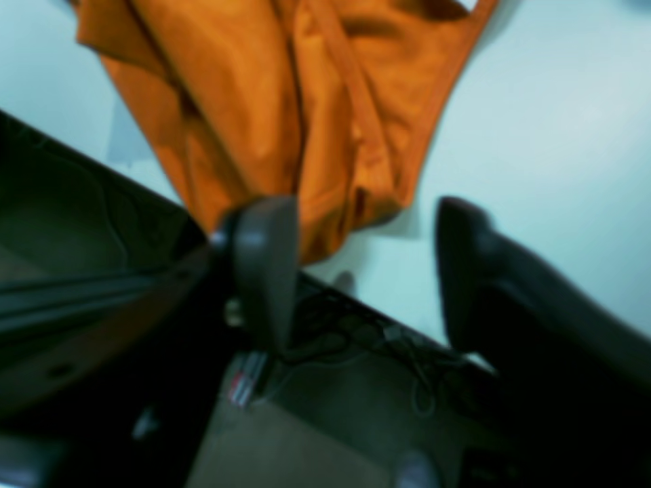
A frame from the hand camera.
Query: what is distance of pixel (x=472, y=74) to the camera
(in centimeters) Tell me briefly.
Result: Estimated at 16.7 centimeters.
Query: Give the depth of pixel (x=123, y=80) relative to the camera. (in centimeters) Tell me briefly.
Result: Maybe 18.7 centimeters.
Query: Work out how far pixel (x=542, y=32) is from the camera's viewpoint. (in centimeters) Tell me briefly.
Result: Somewhere near 16.0 centimeters.
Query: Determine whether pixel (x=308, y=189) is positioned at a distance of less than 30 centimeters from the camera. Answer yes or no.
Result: yes
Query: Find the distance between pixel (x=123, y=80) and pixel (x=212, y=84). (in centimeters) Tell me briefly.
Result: Somewhere around 6.1 centimeters.
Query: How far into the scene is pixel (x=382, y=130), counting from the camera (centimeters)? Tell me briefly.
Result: Maybe 17.4 centimeters.
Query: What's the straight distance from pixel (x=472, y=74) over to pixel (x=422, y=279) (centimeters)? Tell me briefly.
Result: About 9.9 centimeters, straight-line.
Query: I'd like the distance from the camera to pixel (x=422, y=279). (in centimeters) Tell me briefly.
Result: Depth: 17.6 centimeters.
